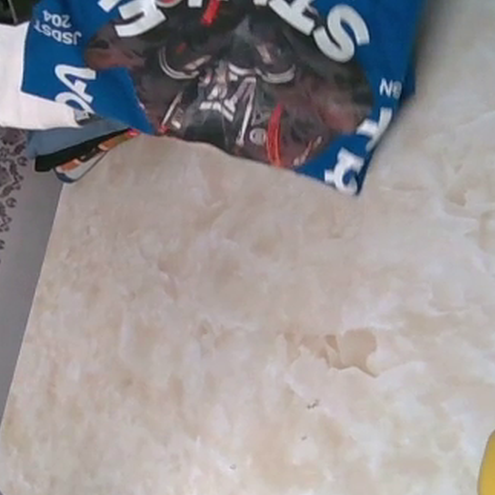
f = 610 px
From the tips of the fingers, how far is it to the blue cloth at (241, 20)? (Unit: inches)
11.6 inches from the fingertips.
